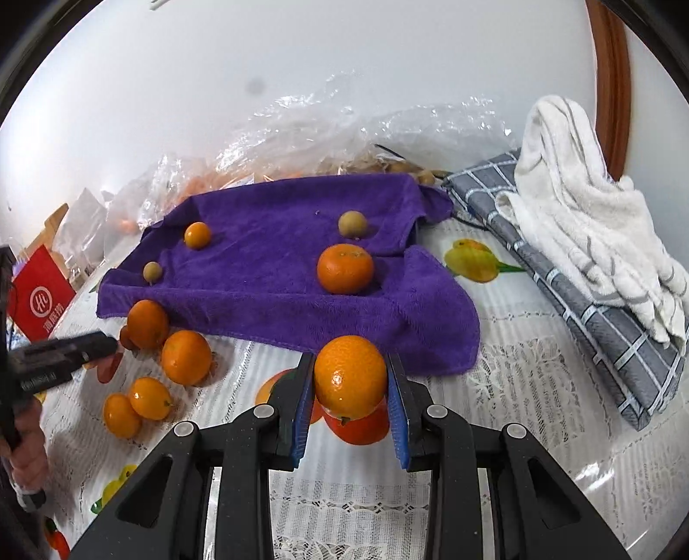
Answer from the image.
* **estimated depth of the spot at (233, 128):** 15.2 inches.
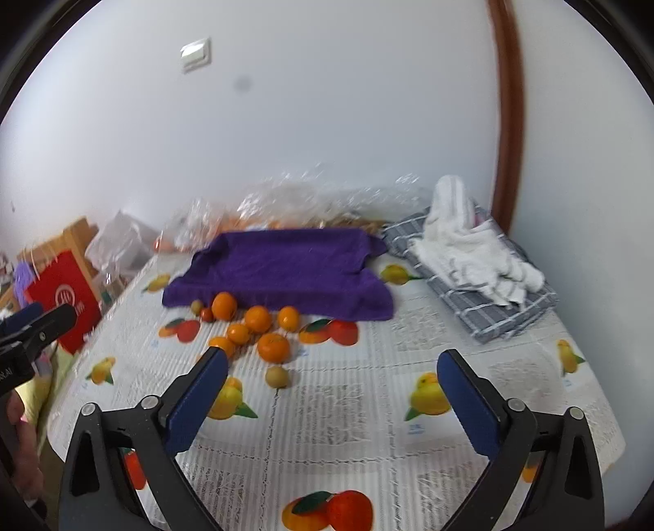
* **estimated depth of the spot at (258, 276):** 17.7 inches.
